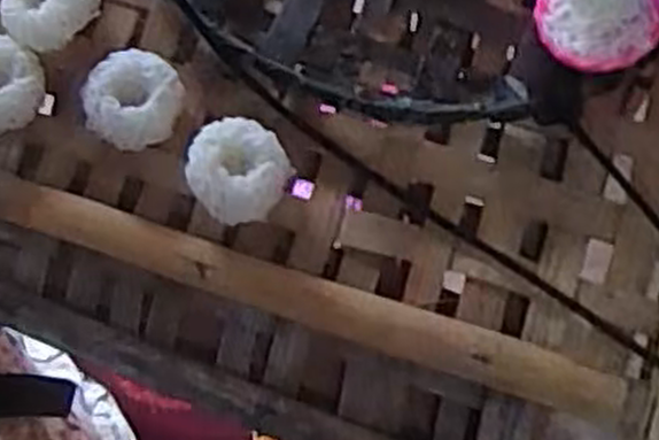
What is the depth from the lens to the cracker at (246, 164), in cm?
47.8
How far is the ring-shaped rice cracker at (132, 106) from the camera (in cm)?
49.3
